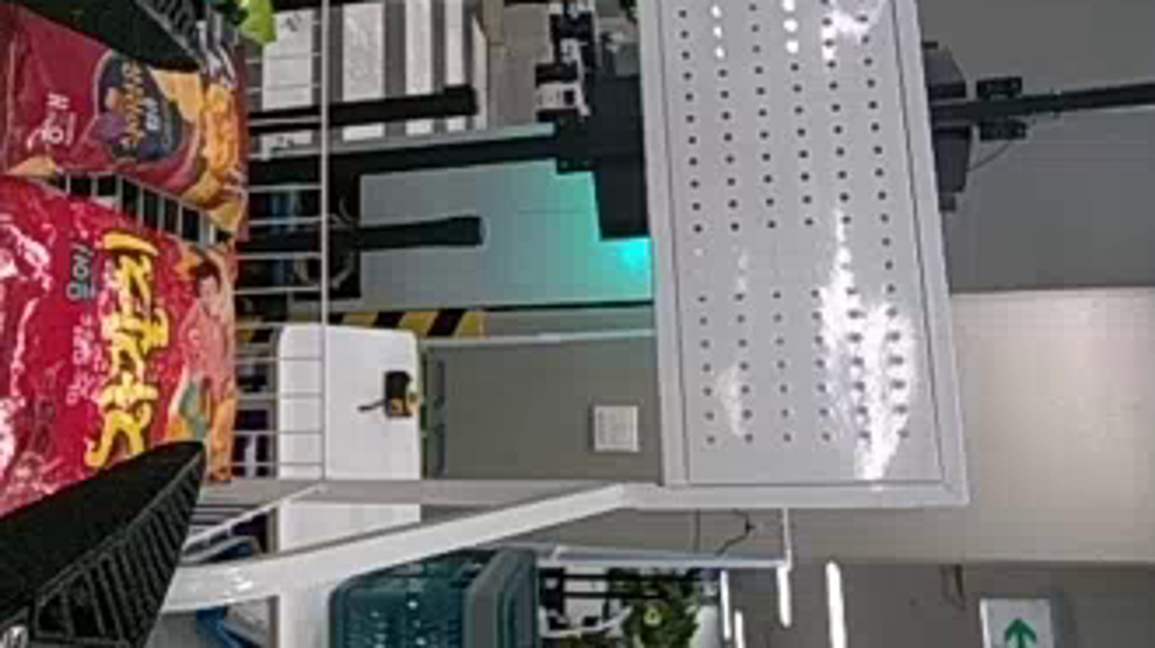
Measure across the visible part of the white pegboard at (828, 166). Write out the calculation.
Actual size ≈ 18.8 cm
Edge pixels: (652, 177), (928, 161)
Size in the image = sqrt((928 - 652)^2 + (177 - 161)^2) = 276 px
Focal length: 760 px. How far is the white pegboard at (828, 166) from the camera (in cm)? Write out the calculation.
Depth = focal length * actual size / size in the image = 760 * 18.8 / 276 = 51.8 cm
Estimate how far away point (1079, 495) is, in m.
1.753
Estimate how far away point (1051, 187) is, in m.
2.433
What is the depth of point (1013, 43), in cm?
272.0
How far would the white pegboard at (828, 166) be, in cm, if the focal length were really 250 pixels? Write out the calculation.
Depth = focal length * actual size / size in the image = 250 * 18.8 / 276 = 17.0 cm
